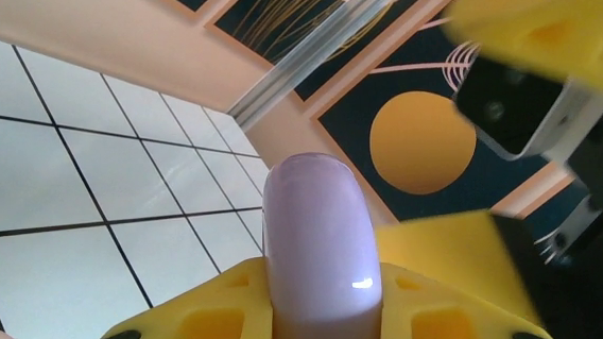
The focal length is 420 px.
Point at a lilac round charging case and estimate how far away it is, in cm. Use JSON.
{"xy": [322, 257], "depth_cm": 7.1}
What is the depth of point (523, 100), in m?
0.16
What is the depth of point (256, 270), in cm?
8.4
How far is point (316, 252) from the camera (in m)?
0.07
